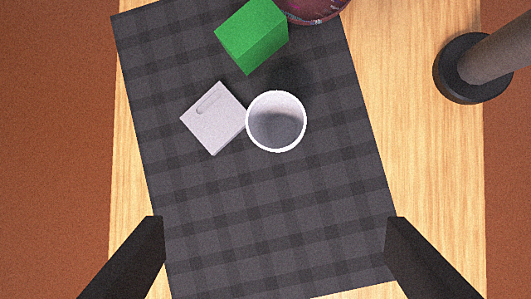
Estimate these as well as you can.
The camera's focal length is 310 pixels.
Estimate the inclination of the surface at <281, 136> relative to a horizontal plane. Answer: 0°
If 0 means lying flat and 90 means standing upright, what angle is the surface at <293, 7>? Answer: 0°
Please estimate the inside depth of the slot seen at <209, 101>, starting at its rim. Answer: 0.3 cm
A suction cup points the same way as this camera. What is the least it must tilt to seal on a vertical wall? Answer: 83°
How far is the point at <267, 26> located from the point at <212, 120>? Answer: 14.4 cm
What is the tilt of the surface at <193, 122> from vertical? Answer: 90°
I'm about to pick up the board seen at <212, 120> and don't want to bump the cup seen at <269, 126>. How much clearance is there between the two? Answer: 1.7 cm
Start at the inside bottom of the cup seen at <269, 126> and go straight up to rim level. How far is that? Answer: 9.8 cm
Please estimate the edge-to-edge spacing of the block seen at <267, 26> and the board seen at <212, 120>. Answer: 3.2 cm
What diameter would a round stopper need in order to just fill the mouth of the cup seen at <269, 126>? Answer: 6.0 cm
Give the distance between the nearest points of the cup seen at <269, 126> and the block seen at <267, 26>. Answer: 6.2 cm
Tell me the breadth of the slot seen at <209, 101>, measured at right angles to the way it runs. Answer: 1.2 cm
